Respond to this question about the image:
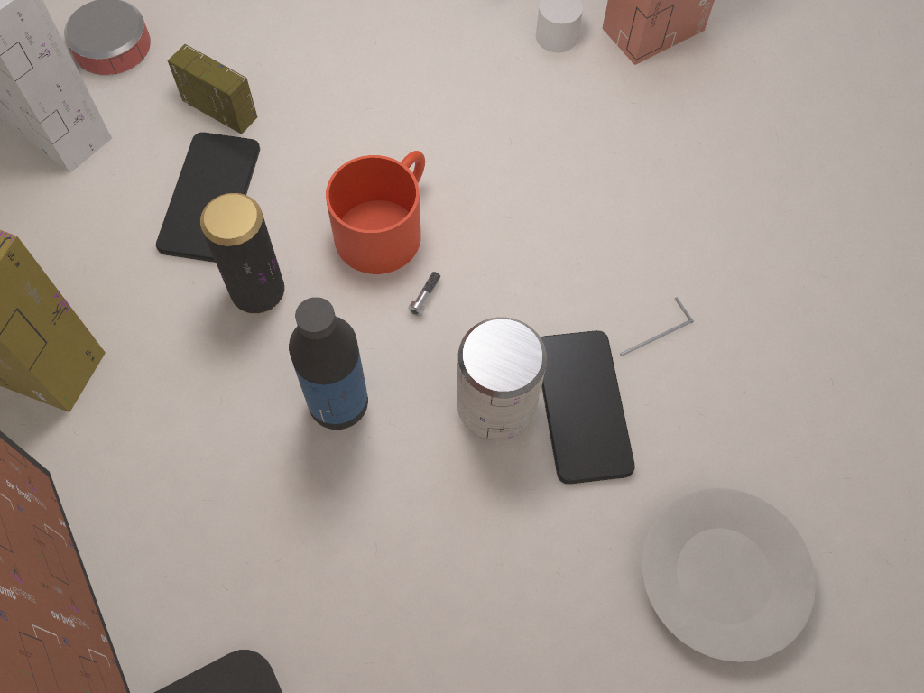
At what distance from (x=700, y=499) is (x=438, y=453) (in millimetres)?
236

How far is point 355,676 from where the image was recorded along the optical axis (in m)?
0.789

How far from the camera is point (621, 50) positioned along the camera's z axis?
1079 millimetres

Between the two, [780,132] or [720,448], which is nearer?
[720,448]

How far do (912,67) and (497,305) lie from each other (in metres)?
0.561

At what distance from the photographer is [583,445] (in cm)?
86.9

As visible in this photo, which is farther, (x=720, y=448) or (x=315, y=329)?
(x=720, y=448)

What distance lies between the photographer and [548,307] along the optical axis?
93.9 centimetres

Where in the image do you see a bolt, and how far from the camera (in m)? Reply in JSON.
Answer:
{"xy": [424, 295], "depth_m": 0.928}

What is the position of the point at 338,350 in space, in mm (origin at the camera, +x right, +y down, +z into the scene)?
(-97, 3, 760)

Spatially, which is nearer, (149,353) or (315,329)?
(315,329)

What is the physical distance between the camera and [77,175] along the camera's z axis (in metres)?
0.997

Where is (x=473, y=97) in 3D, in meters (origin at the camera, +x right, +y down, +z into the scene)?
(0.012, -0.272, 1.049)

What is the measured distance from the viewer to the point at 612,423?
0.879m

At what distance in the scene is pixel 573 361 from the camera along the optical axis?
35.63 inches

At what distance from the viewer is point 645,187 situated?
1.001m

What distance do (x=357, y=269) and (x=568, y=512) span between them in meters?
0.314

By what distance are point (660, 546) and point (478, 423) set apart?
0.188 metres
